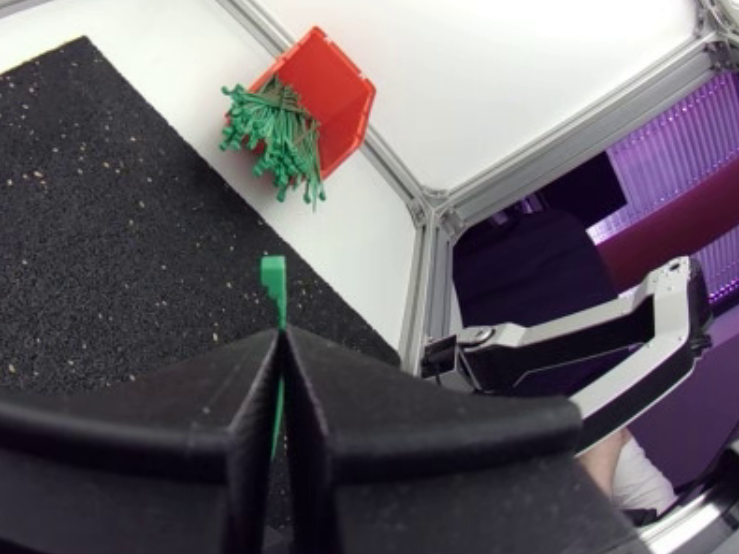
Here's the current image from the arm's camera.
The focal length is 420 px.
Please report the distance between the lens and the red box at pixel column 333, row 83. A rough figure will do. 24 inches
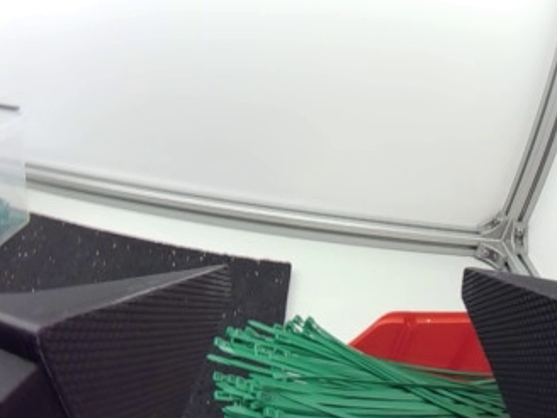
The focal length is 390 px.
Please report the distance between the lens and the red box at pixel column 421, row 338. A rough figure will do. 13 inches
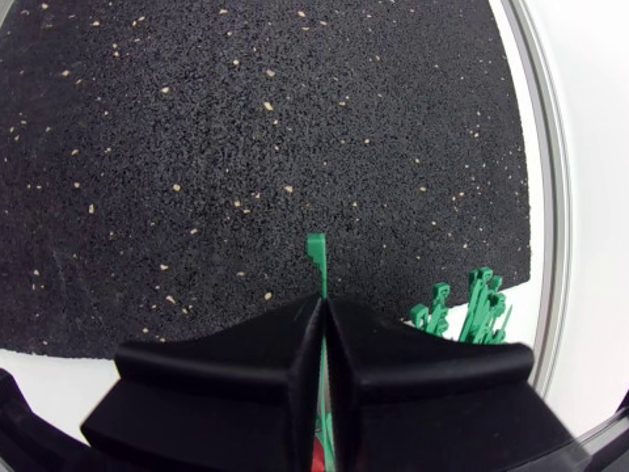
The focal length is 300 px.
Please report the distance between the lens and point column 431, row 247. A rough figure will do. 10 inches
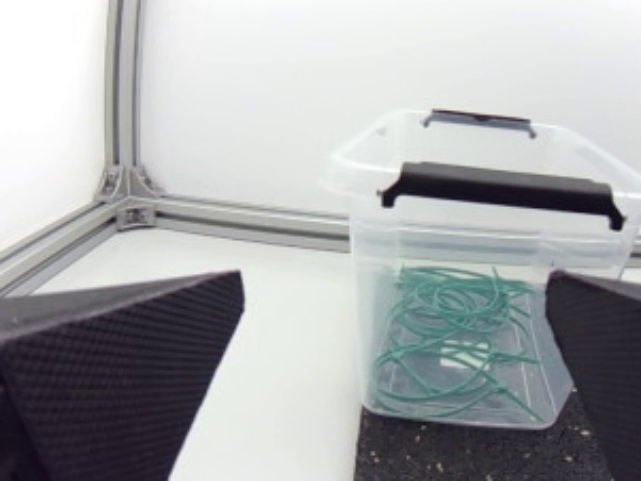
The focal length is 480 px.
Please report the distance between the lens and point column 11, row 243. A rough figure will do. 18 inches
